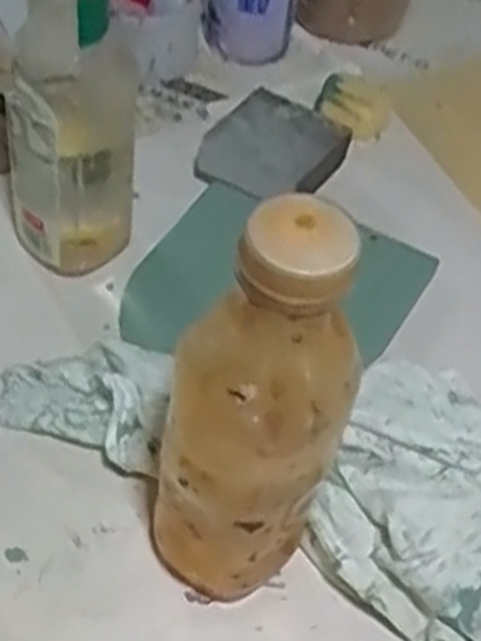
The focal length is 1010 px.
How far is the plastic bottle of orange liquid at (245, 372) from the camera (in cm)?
41.0
